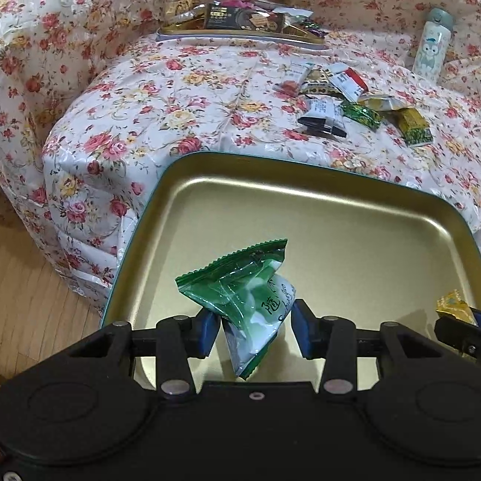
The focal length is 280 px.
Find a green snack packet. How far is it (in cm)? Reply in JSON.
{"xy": [246, 296], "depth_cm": 13.4}
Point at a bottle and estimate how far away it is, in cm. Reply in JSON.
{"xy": [431, 38], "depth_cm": 38.4}
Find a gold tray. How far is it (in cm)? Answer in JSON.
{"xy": [384, 229], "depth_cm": 25.6}
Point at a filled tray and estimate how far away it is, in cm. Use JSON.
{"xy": [240, 26], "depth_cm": 36.8}
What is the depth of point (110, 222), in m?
0.279
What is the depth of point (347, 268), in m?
0.231
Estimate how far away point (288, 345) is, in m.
0.192
